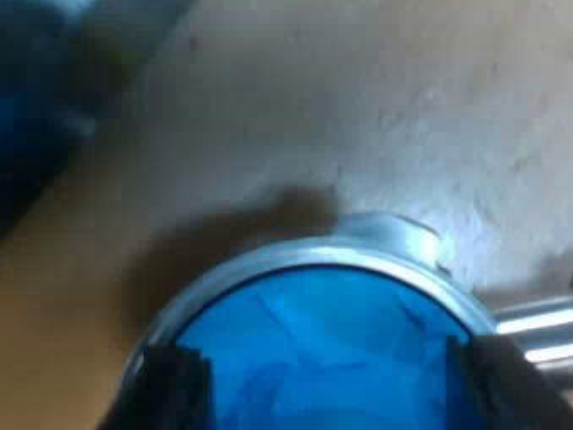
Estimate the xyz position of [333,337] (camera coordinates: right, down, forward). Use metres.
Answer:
(0.006, 0.016, 0.131)

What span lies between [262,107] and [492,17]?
0.04m

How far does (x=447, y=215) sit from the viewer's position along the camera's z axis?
0.18 m

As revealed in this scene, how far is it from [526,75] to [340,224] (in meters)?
0.04

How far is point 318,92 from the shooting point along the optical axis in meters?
0.18

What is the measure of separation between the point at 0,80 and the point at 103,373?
0.07m

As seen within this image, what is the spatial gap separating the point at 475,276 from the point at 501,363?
3.00 inches

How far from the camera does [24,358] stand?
0.584 feet

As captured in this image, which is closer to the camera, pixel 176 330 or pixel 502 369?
pixel 502 369

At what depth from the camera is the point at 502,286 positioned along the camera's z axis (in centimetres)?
18.5

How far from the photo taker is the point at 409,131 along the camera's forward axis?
184 millimetres

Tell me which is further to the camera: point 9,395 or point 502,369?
point 9,395

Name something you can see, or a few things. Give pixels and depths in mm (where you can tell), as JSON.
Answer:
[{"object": "blue tamper", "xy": [327, 393], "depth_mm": 120}, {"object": "metal holder", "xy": [394, 246]}]

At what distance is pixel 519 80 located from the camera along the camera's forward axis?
0.18 meters

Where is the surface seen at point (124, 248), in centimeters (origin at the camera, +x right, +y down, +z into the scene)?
(-2.8, 0.6, 18.0)

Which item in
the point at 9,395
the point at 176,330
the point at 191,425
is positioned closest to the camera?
the point at 191,425

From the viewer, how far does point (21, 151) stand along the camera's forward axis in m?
0.14

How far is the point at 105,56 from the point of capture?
0.462 ft
